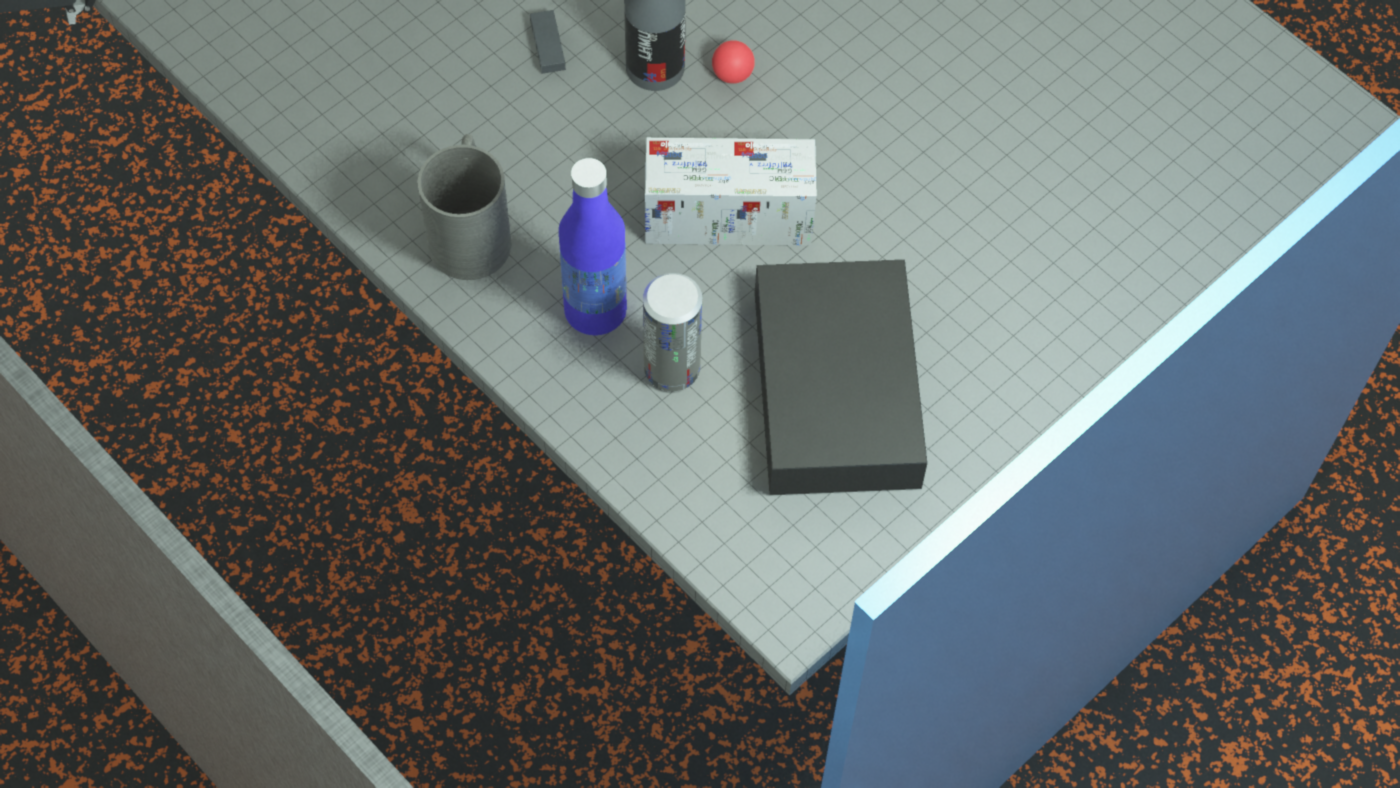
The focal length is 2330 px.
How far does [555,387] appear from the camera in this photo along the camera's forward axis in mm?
2186

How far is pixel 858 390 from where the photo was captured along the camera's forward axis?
2128mm

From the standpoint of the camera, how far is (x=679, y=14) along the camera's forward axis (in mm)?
2259

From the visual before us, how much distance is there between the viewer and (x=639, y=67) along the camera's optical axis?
7.616 feet

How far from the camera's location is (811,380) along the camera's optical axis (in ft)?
6.995

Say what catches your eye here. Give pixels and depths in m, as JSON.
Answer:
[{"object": "box", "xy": [839, 378], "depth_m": 2.133}]

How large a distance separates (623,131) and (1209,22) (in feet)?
2.023

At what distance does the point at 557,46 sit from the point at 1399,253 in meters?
0.861

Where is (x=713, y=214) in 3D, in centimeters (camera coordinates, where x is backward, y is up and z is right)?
(-221.6, 17.0, 1.3)

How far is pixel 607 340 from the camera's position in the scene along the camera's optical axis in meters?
2.211

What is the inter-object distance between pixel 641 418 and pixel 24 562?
41.56 inches

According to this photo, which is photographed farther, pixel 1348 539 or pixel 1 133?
pixel 1 133

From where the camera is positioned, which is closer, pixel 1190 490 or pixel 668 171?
pixel 668 171

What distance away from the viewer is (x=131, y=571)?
2066 millimetres

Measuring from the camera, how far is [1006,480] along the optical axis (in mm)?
1815

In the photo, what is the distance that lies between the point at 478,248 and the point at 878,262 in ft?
1.234

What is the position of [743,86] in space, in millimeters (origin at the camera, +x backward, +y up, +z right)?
(-2353, 310, 44)
